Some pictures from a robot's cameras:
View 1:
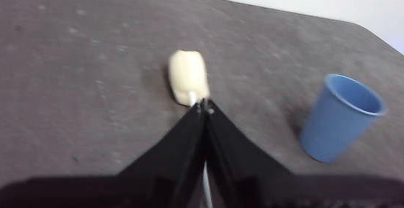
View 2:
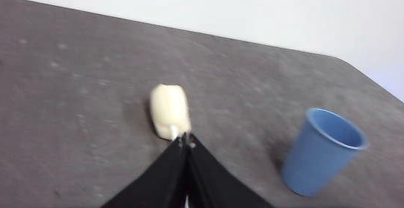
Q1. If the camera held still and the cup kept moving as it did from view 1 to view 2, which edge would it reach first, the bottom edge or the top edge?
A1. The bottom edge.

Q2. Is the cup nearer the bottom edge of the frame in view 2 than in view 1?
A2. Yes.

